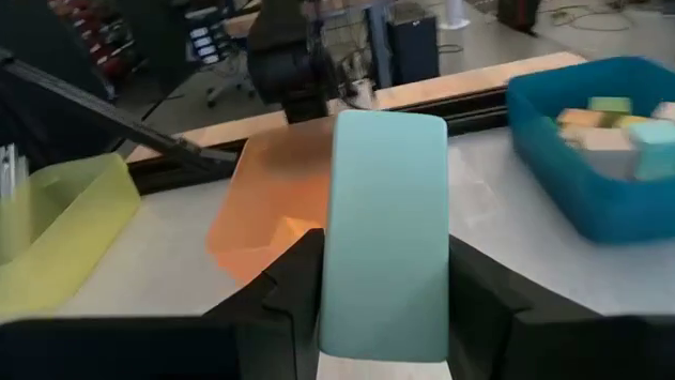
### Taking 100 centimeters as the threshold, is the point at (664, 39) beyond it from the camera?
Yes

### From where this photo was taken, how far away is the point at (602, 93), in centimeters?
Measured from the camera, the point at (602, 93) is 36 centimeters away.

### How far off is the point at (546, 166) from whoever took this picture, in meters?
The camera sees the point at (546, 166) at a depth of 0.31 meters.

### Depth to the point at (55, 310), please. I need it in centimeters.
Seen from the camera, the point at (55, 310) lies at a depth of 33 centimeters.

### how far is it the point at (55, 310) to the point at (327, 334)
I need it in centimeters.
The estimated distance from the point at (327, 334) to the point at (55, 310) is 38 centimeters.

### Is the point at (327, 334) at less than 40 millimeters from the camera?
No

